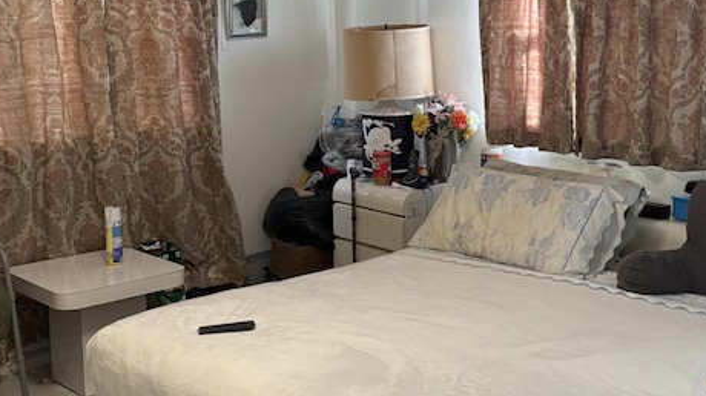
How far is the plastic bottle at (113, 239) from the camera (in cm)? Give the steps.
Edge pixels: (113, 206), (115, 265)
Real size across the view: about 26.3 cm
Size in pixels = sqrt((115 - 113)^2 + (265 - 206)^2) = 59 px
Focal length: about 1010 px
Distance = focal length * real size / size in pixels = 1010 * 26.3 / 59 = 450.2 cm
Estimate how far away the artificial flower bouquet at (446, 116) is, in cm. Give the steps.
Edge pixels: (412, 114), (480, 123)
Real size across the view: about 35.2 cm
Size in pixels = sqrt((480 - 412)^2 + (123 - 114)^2) = 69 px
Distance = focal length * real size / size in pixels = 1010 * 35.2 / 69 = 515.2 cm
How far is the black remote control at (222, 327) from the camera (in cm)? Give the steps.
Edge pixels: (197, 331), (255, 325)
Real size across the view: about 19.8 cm
Size in pixels = sqrt((255 - 197)^2 + (331 - 325)^2) = 58 px
Distance = focal length * real size / size in pixels = 1010 * 19.8 / 58 = 344.8 cm
